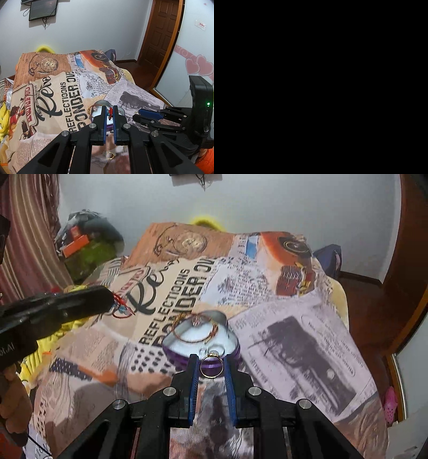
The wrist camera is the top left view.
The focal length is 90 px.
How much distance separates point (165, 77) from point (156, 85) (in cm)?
22.2

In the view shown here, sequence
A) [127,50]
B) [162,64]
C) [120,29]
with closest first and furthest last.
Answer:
[162,64] → [120,29] → [127,50]

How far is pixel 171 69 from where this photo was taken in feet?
3.14

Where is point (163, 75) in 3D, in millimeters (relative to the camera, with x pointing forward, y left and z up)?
(1087, -807, 160)

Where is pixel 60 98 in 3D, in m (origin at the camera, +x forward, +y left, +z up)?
(0.291, 0.166, -0.040)

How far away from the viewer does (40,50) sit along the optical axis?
0.94 metres

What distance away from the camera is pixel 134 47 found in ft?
6.48

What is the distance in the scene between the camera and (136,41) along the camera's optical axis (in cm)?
186.5

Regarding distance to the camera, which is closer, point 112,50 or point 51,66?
point 51,66

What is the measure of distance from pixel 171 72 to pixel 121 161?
121.4 centimetres

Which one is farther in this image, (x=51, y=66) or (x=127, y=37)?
(x=127, y=37)

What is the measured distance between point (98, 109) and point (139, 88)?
247mm

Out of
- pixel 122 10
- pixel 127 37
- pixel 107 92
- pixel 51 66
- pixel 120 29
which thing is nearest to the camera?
pixel 107 92

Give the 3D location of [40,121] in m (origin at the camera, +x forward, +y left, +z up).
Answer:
(0.193, 0.195, -0.100)

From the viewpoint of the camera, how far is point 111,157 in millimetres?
170

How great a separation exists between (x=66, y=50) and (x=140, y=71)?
161.2 cm

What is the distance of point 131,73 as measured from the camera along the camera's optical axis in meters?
1.79

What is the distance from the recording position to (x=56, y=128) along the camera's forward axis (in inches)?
8.07

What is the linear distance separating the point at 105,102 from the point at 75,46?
4.275 feet

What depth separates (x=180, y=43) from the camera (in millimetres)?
732

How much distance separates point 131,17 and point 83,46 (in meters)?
1.14

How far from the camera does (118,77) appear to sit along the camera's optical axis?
497mm

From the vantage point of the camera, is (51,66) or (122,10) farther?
(122,10)
